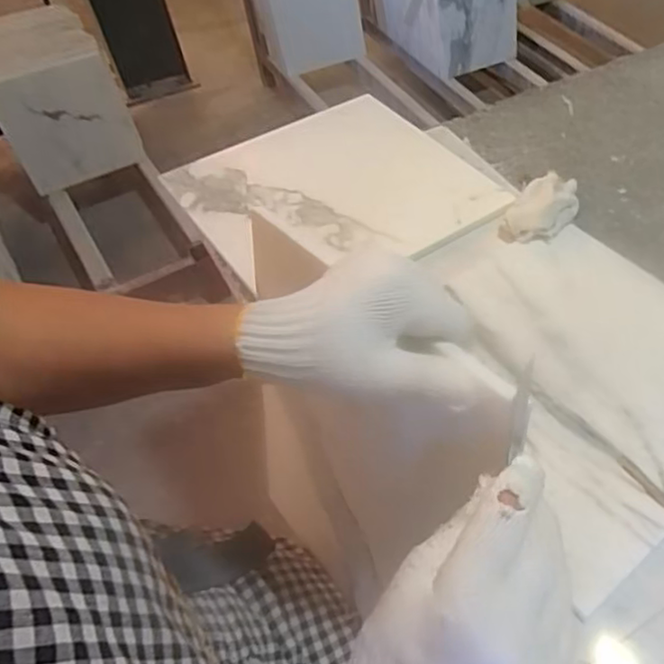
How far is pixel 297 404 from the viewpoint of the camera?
54.2 centimetres

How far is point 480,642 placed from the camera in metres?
0.242

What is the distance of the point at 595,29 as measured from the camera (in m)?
2.246

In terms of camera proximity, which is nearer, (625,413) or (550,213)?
(625,413)

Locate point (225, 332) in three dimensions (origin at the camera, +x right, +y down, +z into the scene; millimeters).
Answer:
(-53, 0, 353)

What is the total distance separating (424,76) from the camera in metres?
2.181

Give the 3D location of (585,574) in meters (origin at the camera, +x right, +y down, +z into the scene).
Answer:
(0.182, 0.174, 0.432)

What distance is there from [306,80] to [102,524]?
218.9 centimetres

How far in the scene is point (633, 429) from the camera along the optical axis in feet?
1.605

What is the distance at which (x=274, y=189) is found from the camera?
75.9cm

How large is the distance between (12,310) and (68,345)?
41 millimetres

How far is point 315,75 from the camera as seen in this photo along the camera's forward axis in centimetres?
224.1

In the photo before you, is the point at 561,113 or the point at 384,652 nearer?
the point at 384,652

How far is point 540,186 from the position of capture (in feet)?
2.228

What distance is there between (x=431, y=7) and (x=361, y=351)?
1959mm

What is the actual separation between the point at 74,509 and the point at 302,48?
2209 millimetres

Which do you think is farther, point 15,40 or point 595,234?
point 15,40

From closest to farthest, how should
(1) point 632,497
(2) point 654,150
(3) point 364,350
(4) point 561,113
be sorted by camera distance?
(3) point 364,350
(1) point 632,497
(2) point 654,150
(4) point 561,113

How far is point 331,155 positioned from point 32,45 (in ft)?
4.737

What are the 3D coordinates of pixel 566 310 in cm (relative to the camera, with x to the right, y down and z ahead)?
(22.6, -2.1, 58.5)

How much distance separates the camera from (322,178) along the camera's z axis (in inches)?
30.03

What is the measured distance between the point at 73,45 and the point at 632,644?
1959mm

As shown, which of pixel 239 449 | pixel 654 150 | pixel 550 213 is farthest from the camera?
pixel 239 449
